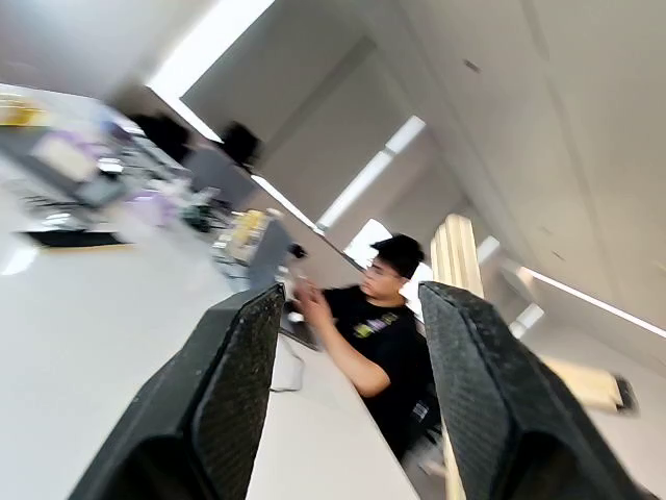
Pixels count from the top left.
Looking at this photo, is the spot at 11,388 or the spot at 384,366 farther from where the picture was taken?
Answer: spot at 384,366
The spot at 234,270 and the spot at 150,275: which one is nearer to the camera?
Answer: spot at 150,275
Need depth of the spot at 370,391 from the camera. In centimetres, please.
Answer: 93.3
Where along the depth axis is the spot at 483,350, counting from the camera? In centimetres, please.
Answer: 6.2
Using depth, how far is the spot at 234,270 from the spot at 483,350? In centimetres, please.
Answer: 101.4
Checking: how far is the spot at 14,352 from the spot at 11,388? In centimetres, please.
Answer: 4.5
